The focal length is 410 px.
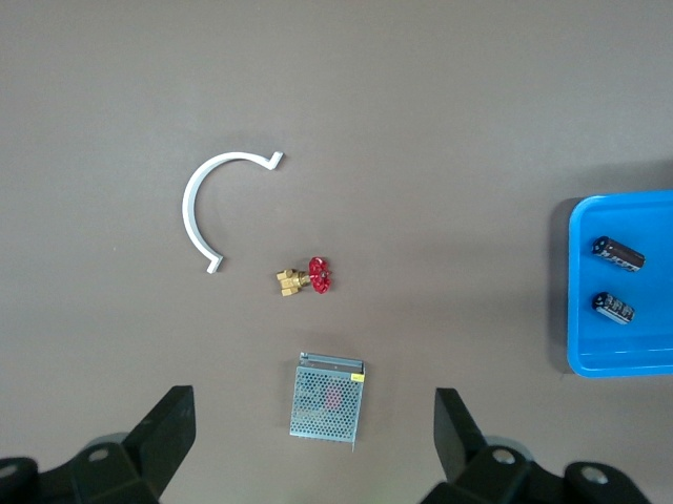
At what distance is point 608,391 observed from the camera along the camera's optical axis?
622mm

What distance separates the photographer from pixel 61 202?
0.598m

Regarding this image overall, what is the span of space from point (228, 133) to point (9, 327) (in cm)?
45.6

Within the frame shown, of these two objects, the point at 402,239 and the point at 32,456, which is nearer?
the point at 402,239

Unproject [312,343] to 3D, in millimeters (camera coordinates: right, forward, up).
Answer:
(-41, 621, -133)

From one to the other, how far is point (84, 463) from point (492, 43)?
24.83 inches

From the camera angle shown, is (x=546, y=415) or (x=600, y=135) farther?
(x=546, y=415)

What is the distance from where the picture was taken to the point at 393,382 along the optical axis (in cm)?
62.7

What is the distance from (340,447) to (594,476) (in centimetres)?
60.9

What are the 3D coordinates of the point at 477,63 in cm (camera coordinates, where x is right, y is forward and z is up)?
(19.0, 55.8, 26.6)

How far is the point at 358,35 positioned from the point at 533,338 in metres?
0.509

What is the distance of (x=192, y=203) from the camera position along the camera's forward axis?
0.588 m

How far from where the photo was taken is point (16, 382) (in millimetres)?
640

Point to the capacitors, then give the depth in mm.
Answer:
[612,307], 569 mm

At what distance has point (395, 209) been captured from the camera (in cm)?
58.9

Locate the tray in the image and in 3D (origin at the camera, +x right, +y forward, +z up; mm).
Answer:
(590, 316), at (373, 602, -90)

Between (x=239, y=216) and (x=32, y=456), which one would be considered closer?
(x=239, y=216)

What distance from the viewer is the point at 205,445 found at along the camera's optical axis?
0.649 metres

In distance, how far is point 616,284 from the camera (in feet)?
1.949
